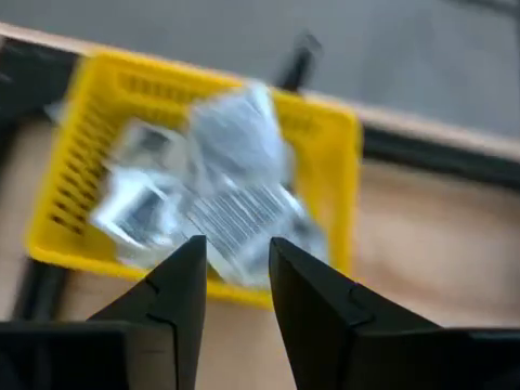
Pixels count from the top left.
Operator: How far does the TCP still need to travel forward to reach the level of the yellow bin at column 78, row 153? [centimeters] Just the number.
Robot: 8.6
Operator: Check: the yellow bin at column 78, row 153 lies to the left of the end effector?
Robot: Yes
